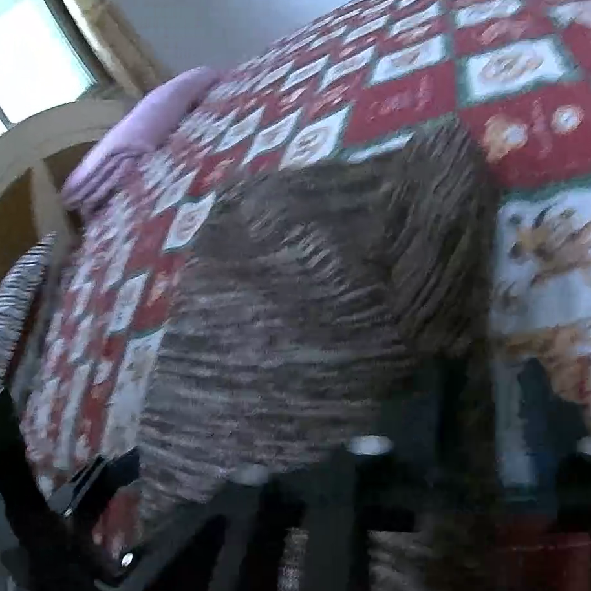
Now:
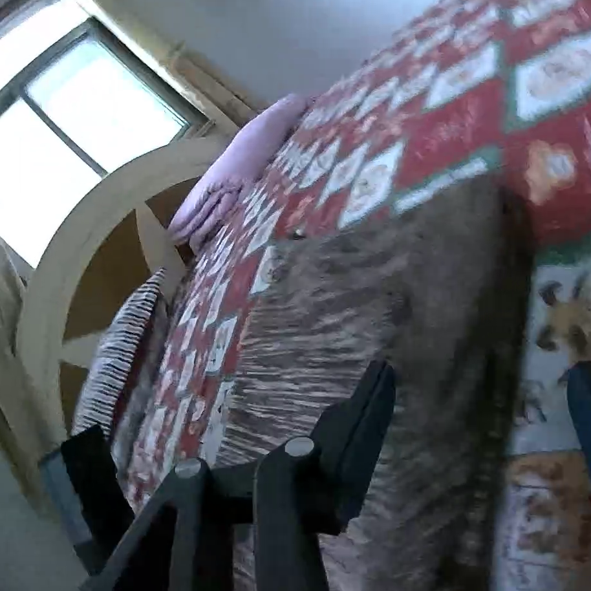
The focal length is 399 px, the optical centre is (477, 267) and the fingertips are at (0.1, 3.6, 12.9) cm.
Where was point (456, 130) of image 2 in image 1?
[408, 102]
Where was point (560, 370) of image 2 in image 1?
[532, 274]
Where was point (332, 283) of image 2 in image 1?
[303, 205]
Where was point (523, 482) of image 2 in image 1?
[516, 359]
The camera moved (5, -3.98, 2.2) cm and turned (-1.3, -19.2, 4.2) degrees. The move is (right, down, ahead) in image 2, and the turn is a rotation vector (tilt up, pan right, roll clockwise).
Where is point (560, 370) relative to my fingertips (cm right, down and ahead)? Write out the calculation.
In image 1: (532, 274)
Lens distortion: small
Corrected for the turn = (532, 274) rotated by (1.3, 19.2, -4.2) degrees = (681, 255)
Shift in x = 681 − 560 = 121 px
Pixels from centre = 681 − 477 = 204 px
Depth = (focal length × move right − pixels from centre × move ahead) ÷ shift = (399 × 5 − 204 × 2.2) ÷ 121 = (1995 − 448.8) ÷ 121 = 1546.2 ÷ 121 = 12.8 cm
Right of the camera ≈ 2.8 cm
Down from the camera ≈ 3.4 cm
From the fingertips = (right, down, depth) − fingertips = (2.8, 3.4, 12.8) − (0.1, 3.6, 12.9) = (2.7, -0.2, -0.1) cm
Between the fingers? maybe
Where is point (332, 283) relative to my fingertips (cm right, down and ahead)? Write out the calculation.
In image 1: (303, 205)
Lens distortion: noticeable, but triangulation still works here
Corrected for the turn = (303, 205) rotated by (1.3, 19.2, -4.2) degrees = (442, 208)
Shift in x = 442 − 332 = 110 px
Pixels from centre = 442 − 477 = -35 px
Depth = (focal length × move right − pixels from centre × move ahead) ÷ shift = (399 × 5 − (-35) × 2.2) ÷ 110 = (1995 − (-77)) ÷ 110 = 2072 ÷ 110 = 18.8 cm
Right of the camera ≈ -7.2 cm
Down from the camera ≈ 0.8 cm
From the fingertips = (right, down, depth) − fingertips = (-7.2, 0.8, 18.8) − (0.1, 3.6, 12.9) = (-7.3, -2.8, 5.9) cm
Between the fingers? no
